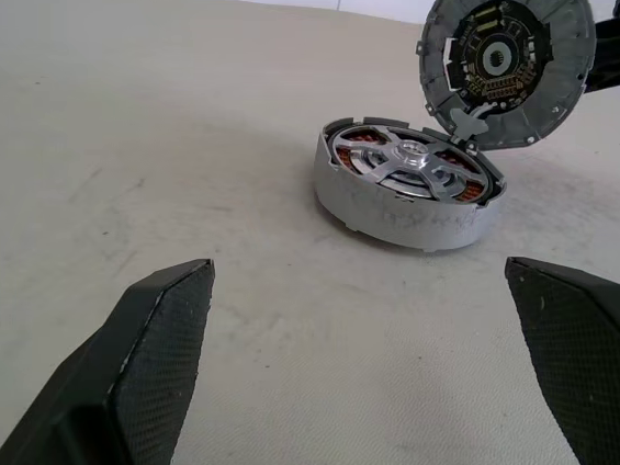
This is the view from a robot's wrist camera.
Which is closest to the camera between the spoked rotor near column 412, row 163 and the spot at pixel column 204, row 462?

The spot at pixel column 204, row 462.

Which is closest to the camera between the spot at pixel column 252, row 352 and the motor housing near column 409, row 193?

The spot at pixel column 252, row 352.

Which is closest to the camera between the spot at pixel column 472, row 434 and the lid near column 508, row 56?

The spot at pixel column 472, row 434.

Which is closest to the camera between the spot at pixel column 153, row 241 and the spot at pixel column 326, row 434?

The spot at pixel column 326, row 434.

Which is closest to the camera between the spot at pixel column 331, row 169 and the spot at pixel column 11, row 290?

The spot at pixel column 11, row 290.

